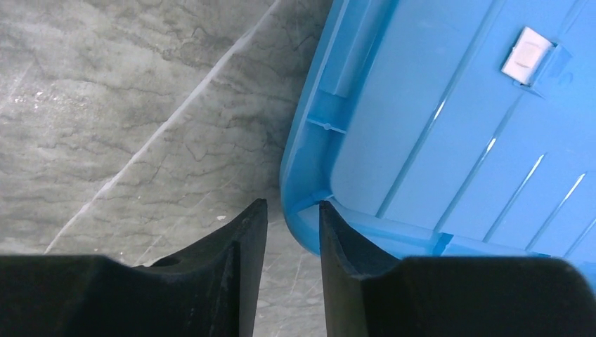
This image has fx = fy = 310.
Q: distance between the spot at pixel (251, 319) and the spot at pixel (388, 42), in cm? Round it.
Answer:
~12 centimetres
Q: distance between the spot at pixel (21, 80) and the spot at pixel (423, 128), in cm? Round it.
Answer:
~16 centimetres
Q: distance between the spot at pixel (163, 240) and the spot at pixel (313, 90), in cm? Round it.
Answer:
~10 centimetres
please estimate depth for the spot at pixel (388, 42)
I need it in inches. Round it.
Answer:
5 inches, roughly.
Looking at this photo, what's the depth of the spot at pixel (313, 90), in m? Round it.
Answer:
It's 0.12 metres away.
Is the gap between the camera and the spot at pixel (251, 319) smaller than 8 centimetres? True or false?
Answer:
false
